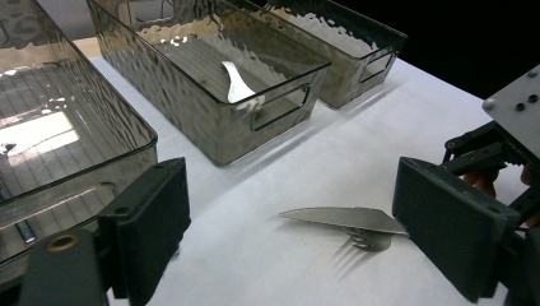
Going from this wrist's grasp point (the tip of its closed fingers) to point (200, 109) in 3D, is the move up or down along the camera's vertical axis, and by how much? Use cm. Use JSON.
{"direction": "up", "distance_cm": 4.5}

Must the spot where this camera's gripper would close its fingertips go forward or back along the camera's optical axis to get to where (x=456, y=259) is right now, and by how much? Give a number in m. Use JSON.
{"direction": "back", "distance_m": 0.042}

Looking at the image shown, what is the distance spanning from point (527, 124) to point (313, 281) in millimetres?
179

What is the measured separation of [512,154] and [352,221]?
13.0 centimetres

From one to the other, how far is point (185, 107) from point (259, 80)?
0.151m

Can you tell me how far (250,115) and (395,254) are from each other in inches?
6.79

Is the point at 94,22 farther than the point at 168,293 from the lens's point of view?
Yes

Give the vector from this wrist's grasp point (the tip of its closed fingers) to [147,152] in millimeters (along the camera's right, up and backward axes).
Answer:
(-87, 7, -61)

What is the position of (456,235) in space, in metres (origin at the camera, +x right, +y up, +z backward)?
(0.048, -0.021, -0.070)

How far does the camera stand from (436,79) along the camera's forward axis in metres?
0.505

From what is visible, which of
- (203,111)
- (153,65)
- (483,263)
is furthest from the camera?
(153,65)

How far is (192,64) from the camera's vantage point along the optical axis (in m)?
0.385

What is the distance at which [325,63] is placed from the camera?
0.303 m

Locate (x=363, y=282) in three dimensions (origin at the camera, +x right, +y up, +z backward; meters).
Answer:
(0.074, -0.100, -0.212)

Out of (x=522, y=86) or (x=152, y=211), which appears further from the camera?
(x=522, y=86)

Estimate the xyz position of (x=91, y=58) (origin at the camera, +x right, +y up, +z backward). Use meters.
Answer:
(-0.237, 0.126, -0.365)

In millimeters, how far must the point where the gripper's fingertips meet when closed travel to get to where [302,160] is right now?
184

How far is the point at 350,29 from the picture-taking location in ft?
1.517

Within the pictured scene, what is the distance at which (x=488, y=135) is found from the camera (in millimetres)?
222

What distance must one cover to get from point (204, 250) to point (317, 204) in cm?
10.9

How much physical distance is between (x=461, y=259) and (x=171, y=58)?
0.404m

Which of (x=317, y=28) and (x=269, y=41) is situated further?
(x=317, y=28)

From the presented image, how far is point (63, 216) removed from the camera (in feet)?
0.577

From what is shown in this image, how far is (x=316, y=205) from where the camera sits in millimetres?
256

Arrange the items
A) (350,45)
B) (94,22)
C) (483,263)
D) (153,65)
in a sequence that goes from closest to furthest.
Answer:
(483,263)
(153,65)
(94,22)
(350,45)

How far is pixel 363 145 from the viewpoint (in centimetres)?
33.0

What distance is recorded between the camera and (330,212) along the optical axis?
23.8 cm
